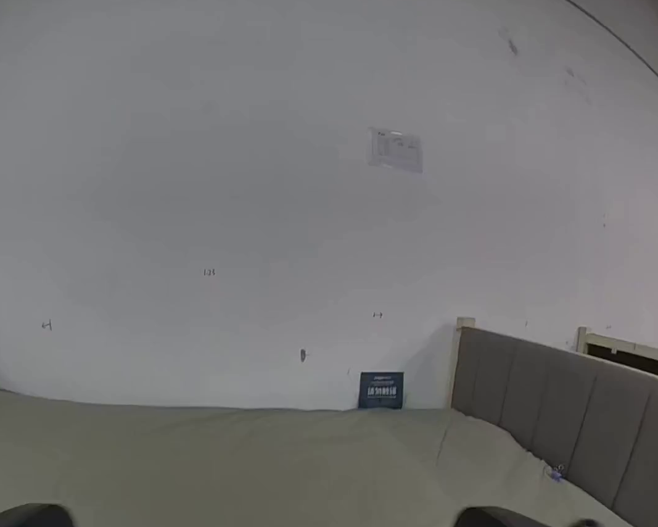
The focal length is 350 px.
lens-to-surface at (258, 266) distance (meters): 1.193
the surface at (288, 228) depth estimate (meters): 1.228
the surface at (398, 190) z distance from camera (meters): 1.333
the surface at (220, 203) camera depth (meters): 1.180
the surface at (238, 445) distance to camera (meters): 0.789
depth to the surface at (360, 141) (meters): 1.314
